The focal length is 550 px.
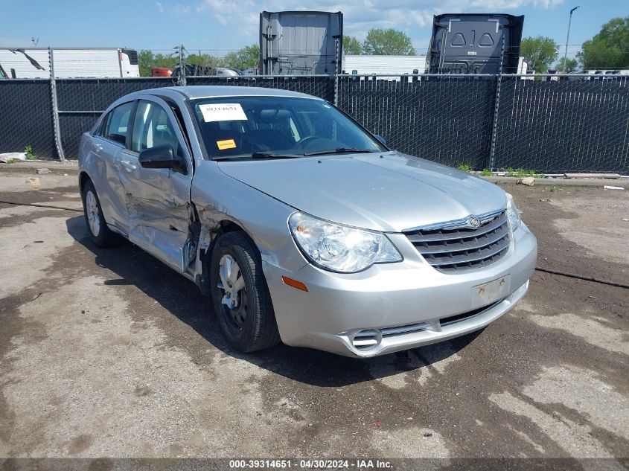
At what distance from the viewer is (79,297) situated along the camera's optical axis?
4.60 meters

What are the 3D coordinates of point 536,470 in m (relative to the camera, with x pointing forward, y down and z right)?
(2.51, 1.08, 1.02)

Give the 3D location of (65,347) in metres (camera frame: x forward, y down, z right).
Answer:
(3.69, 0.75, -1.68)

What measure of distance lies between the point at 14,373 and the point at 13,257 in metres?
2.73

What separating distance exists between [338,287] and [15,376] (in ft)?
6.89

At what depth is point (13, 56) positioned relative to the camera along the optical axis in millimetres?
25406

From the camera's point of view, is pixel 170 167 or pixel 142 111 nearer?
pixel 170 167

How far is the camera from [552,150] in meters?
10.3

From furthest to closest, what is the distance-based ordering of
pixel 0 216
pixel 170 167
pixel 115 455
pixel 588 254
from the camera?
1. pixel 0 216
2. pixel 588 254
3. pixel 170 167
4. pixel 115 455

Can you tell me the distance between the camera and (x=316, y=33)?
13.4 metres

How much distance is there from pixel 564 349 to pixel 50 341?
352cm

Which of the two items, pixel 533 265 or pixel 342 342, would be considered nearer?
pixel 342 342

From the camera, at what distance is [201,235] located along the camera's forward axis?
3.79 metres

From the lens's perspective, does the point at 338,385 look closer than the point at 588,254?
Yes

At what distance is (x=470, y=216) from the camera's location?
316 centimetres

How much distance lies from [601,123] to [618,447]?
8836 millimetres

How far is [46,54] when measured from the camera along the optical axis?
2767 cm

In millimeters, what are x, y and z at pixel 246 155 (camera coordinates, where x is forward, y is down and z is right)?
(3930, -573, -487)

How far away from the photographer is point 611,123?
10016mm

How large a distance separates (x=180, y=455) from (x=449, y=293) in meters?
1.59

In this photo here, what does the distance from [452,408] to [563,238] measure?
14.0ft

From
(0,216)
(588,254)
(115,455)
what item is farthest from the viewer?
(0,216)

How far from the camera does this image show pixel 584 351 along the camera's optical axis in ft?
12.1
